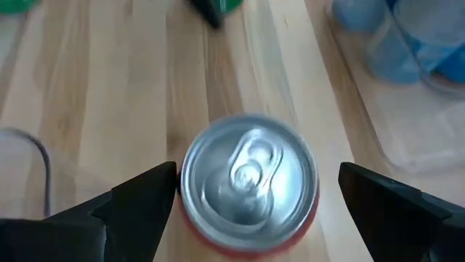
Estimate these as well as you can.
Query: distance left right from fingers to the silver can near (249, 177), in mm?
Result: Probably 5 mm left.
